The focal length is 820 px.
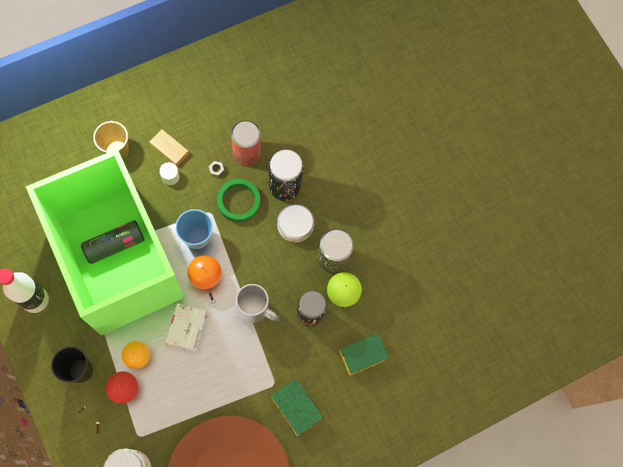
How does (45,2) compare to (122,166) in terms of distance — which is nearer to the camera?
(122,166)

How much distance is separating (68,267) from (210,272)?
0.303 metres

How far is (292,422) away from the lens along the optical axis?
1.758 m

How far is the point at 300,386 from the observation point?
70.09 inches

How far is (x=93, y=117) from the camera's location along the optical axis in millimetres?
1962

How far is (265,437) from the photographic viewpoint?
1761 millimetres

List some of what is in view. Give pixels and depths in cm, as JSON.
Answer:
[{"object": "can", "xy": [246, 142], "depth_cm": 183.6}, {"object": "cup", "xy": [111, 138], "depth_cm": 192.7}]

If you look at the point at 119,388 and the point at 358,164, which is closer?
the point at 119,388

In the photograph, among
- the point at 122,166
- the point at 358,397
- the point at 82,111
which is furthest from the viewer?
the point at 82,111

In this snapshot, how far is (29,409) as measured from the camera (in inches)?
69.44

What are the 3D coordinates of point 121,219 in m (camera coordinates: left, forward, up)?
(0.439, 1.892, 0.033)

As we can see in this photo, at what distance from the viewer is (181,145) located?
1.931 metres

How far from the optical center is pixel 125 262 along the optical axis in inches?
73.36

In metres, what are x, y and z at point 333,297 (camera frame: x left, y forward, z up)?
(-0.049, 1.818, -0.143)

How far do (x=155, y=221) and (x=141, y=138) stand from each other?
21.2 cm

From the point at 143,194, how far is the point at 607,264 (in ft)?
3.630

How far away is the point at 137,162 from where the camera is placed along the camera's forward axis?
193.6 centimetres

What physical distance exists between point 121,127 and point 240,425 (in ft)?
2.371
